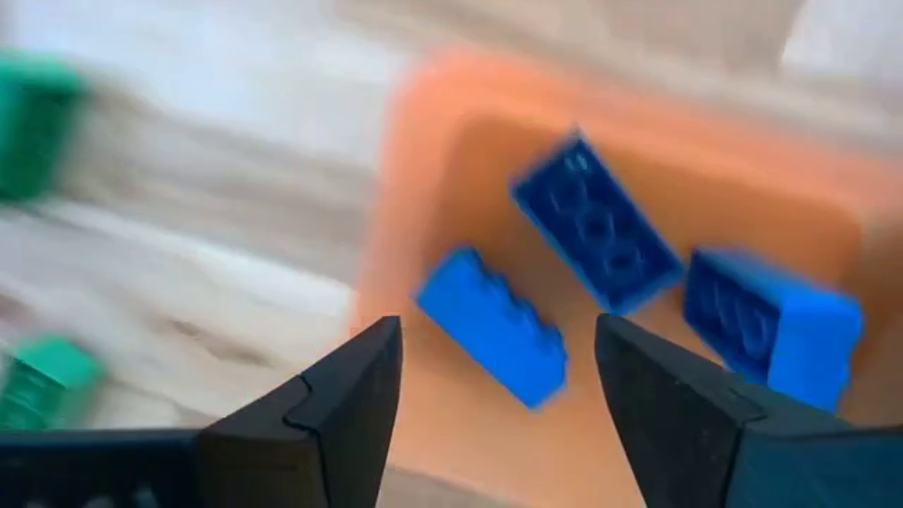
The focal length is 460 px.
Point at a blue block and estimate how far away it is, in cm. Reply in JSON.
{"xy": [466, 297], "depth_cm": 16.8}
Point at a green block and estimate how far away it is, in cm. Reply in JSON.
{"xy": [54, 374], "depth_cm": 21.7}
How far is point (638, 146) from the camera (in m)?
0.18
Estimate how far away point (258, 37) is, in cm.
18.8
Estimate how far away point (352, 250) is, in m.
0.21
